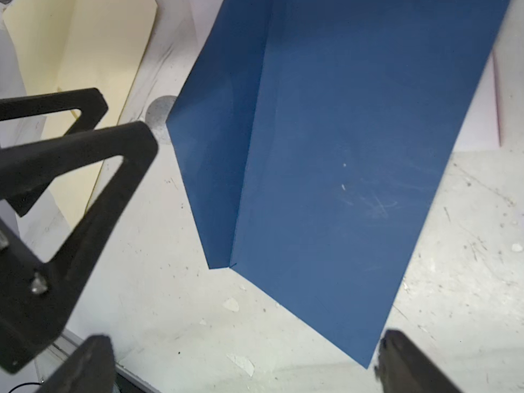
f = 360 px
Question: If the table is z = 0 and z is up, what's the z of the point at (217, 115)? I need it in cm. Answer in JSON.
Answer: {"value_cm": 3.2}

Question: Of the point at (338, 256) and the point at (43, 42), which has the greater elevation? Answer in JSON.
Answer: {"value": "point at (43, 42)"}

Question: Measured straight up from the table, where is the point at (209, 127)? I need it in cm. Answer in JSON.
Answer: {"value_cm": 3.6}

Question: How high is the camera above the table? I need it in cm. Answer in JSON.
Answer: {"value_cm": 19.1}

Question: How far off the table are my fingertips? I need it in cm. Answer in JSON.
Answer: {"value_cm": 12.9}

